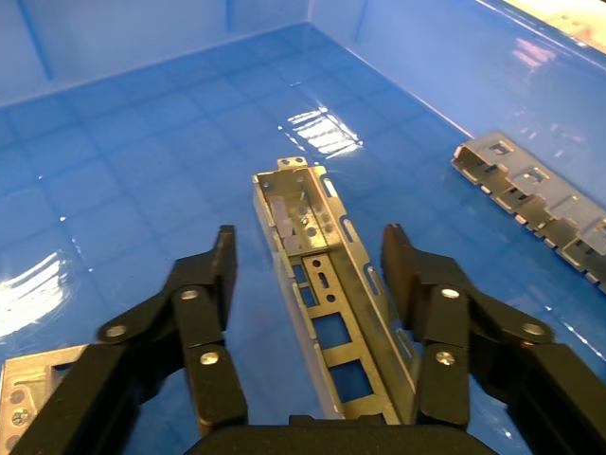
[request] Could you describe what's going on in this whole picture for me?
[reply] A black two-fingered gripper reaches into what looks like a blue plastic bin, with a long, open metal part full of cutouts between its fingers. Another metal piece lies to the right, and part of one more shows at the lower left. Bright light reflects off the glossy blue floor.
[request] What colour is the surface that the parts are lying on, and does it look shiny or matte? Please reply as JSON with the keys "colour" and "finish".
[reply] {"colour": "blue", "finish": "shiny"}
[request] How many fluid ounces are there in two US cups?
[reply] Two US cups contain 16 US fluid ounces.
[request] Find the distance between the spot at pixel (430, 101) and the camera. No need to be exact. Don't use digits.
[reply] Eleven inches.
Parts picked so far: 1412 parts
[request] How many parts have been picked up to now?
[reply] So far, 1412 parts have been picked.
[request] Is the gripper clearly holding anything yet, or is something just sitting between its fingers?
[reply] Not clearly holding; a metal part sits between them.
